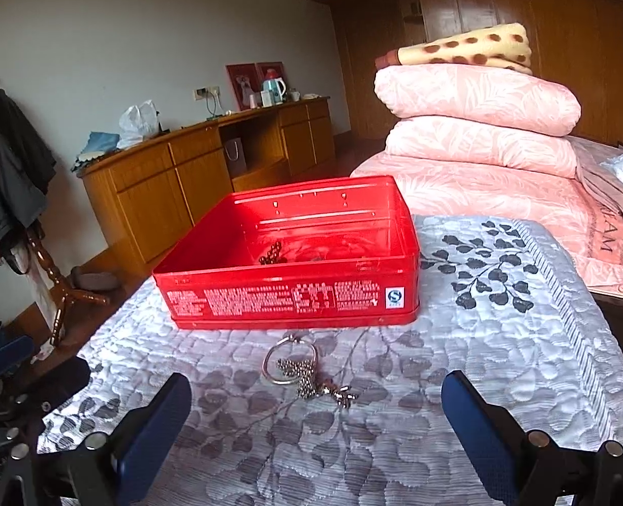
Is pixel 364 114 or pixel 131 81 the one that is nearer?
pixel 131 81

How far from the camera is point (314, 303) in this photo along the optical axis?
25.7 cm

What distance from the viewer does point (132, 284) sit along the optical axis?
151.3 centimetres

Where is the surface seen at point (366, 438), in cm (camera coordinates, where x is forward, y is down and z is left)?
(17.1, 11.7, -3.5)

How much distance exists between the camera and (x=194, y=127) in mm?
1639

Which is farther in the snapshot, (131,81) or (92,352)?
(131,81)

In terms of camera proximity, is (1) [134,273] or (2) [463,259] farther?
(1) [134,273]

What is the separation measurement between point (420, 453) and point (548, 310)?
0.622ft

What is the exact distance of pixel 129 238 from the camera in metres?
1.449

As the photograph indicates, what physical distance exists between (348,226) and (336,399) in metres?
0.286

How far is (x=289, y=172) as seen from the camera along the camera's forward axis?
96.04 inches

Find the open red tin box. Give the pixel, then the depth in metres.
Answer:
(296, 295), 0.255 metres

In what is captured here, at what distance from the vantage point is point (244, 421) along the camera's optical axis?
0.195 meters

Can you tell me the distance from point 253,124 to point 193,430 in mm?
2432

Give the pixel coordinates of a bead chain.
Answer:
[299, 369]

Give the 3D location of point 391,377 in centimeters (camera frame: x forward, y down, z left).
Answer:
(21.1, 9.0, -5.9)

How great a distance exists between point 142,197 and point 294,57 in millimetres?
2497

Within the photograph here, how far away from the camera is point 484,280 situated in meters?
0.289

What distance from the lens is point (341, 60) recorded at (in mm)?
3634
